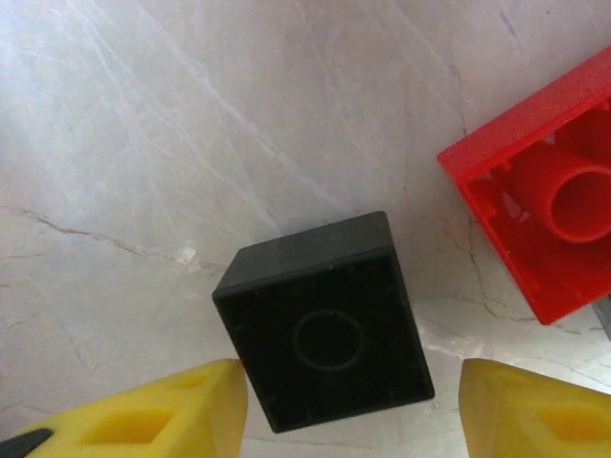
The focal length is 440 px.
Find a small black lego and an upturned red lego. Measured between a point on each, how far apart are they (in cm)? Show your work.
Small black lego: at (324, 323), depth ≈ 7.8 cm
Upturned red lego: at (610, 162), depth ≈ 7.2 cm
Difference across the image ≈ 5.5 cm
Depth difference = 7.8 - 7.2 = 0.6 cm
Total distance = √(difference across the image² + depth difference²) = √(5.5² + 0.6²) = 5.5 cm
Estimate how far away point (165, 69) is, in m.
0.082
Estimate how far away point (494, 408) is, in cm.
7.3
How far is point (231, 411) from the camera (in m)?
0.083
